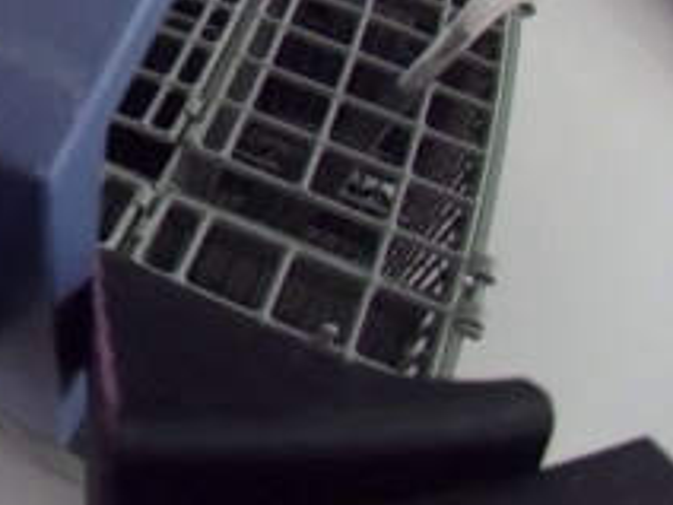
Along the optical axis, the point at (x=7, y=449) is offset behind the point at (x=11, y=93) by seventeen centimetres.
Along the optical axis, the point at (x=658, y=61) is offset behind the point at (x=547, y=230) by seven centimetres.
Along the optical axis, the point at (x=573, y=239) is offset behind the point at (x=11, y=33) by twenty-six centimetres.
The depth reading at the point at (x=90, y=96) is six centimetres.
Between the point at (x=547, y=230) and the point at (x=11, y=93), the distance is twenty-nine centimetres.
